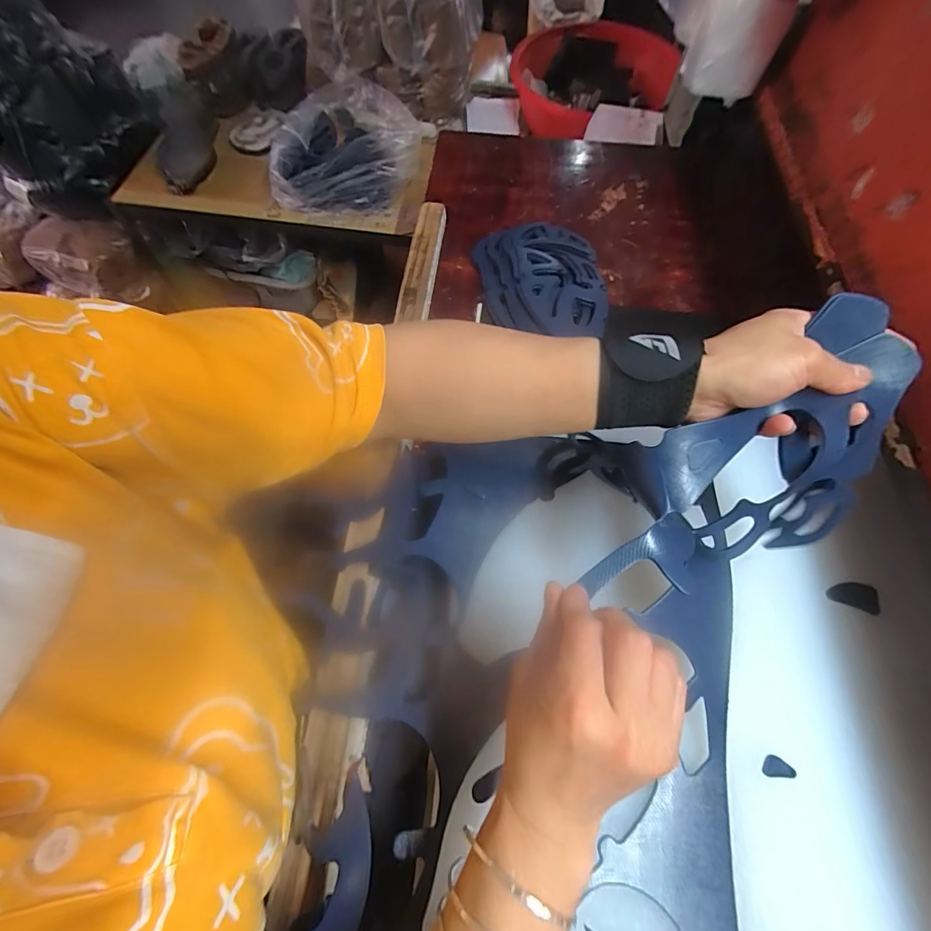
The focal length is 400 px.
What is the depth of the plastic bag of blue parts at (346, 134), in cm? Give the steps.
Edges: (271, 145), (420, 145)
True size ~ 33.0 cm
Size in pixels = 420 - 271 = 149 px
Distance = focal length * true size / size in pixels = 400 * 33.0 / 149 = 88.6 cm
